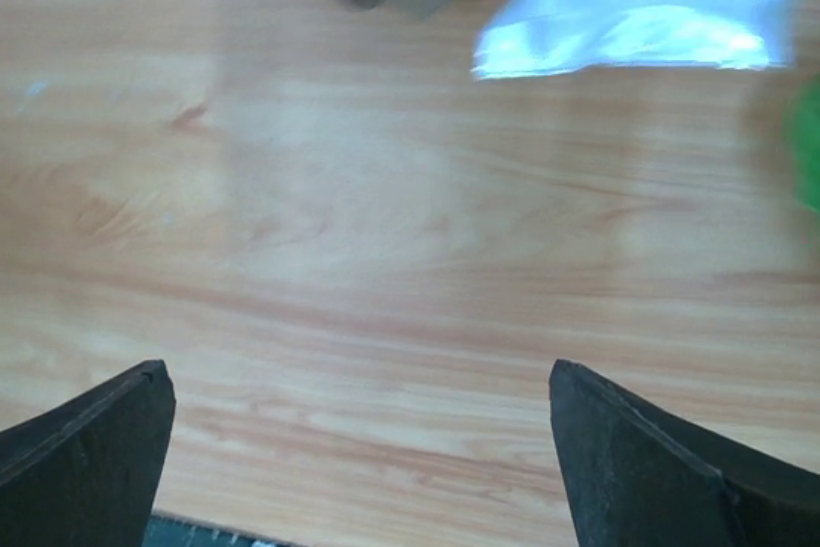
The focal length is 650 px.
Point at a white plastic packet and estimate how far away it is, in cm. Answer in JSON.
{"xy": [621, 3], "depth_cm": 20.7}
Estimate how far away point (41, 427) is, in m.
0.103
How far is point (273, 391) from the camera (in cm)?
29.6
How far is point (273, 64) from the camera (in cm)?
24.7
